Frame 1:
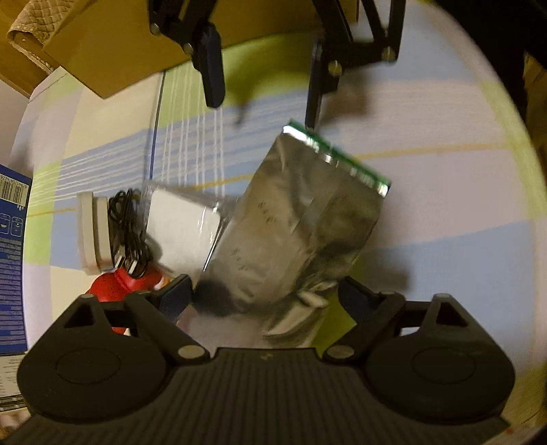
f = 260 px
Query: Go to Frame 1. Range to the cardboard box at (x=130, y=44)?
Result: ~19.4 centimetres
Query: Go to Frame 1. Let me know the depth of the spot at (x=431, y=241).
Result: ~15.1 centimetres
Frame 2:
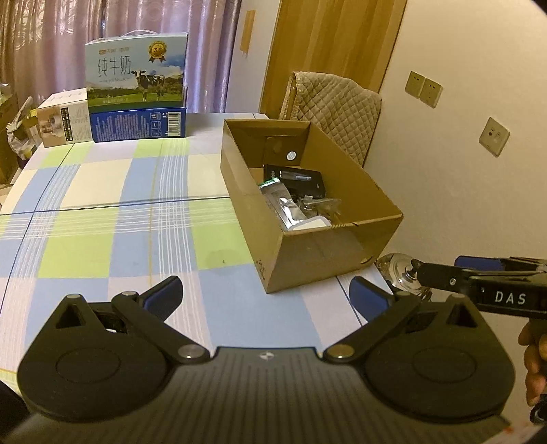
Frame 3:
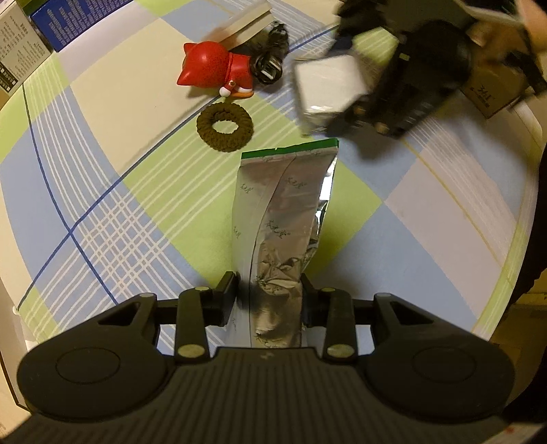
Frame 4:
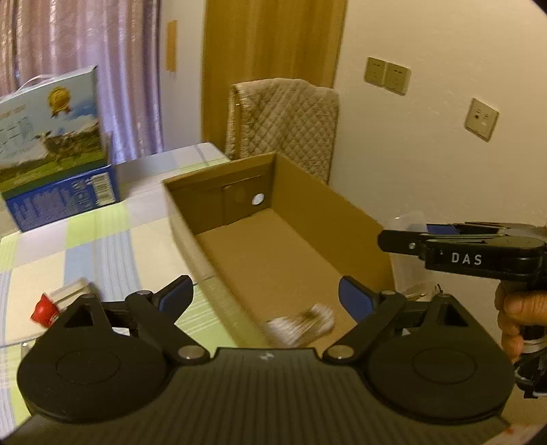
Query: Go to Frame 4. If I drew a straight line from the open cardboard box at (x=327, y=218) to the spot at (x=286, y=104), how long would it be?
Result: ~48.9 centimetres
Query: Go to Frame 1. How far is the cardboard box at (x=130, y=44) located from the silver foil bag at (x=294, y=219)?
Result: ~24.6 centimetres
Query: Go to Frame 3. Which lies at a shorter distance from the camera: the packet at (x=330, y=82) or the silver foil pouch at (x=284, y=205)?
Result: The silver foil pouch
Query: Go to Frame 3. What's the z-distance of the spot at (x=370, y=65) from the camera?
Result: ~23.4 centimetres
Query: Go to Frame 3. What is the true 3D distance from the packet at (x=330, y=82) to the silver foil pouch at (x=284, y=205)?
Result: ~13.0 centimetres
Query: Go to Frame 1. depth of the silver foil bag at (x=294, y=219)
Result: ~13.7 centimetres
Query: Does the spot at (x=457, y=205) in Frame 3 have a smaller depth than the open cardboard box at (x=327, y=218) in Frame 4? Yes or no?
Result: Yes
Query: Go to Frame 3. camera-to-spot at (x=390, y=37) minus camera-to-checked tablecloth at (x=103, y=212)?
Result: ~6.7 centimetres
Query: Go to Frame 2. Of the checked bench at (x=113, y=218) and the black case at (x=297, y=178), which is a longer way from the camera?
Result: The black case
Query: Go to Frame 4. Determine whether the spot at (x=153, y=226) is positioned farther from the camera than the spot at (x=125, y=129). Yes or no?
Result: No
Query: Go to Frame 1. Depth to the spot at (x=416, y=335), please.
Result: ~6.0 centimetres
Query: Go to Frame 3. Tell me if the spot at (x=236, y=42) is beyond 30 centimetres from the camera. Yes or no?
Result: No
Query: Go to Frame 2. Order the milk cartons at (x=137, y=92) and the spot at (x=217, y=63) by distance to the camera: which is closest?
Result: The milk cartons at (x=137, y=92)
